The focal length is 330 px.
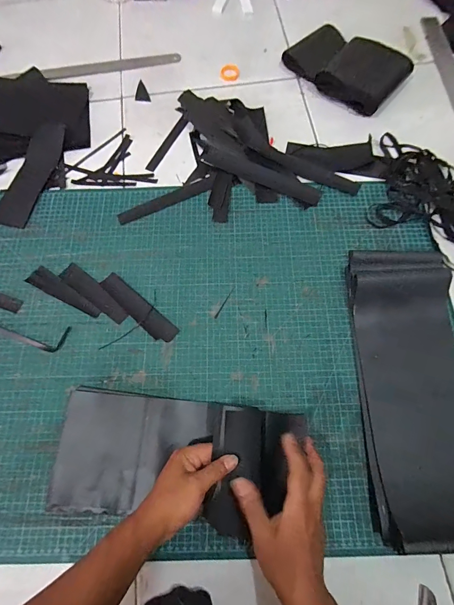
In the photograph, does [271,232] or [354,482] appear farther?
[271,232]

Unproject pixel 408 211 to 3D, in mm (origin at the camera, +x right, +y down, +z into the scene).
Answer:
(337, -168, 606)

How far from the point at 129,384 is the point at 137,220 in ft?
0.997

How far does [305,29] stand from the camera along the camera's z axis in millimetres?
797

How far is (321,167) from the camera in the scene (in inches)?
25.53

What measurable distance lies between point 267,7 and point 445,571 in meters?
1.172

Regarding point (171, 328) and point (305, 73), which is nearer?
point (171, 328)

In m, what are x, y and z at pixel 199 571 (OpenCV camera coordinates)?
(-0.036, 0.356, 0.432)

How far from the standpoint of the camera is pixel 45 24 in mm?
870

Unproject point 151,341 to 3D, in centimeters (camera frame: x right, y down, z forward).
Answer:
(-12.3, 6.3, 53.4)

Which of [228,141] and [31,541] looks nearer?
[31,541]

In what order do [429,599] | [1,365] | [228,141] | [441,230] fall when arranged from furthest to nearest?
[228,141], [441,230], [1,365], [429,599]

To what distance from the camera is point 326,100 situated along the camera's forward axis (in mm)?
712

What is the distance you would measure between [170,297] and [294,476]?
33.0cm

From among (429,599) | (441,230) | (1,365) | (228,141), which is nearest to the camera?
(429,599)

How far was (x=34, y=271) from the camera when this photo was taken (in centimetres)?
58.4

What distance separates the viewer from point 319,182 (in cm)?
63.8

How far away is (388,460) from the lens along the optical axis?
1.488ft

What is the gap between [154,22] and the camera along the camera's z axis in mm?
815

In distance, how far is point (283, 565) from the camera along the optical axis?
342 mm

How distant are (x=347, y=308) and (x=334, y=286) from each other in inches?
1.70

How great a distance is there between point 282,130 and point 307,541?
2.281 feet

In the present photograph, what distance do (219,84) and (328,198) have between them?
374 millimetres
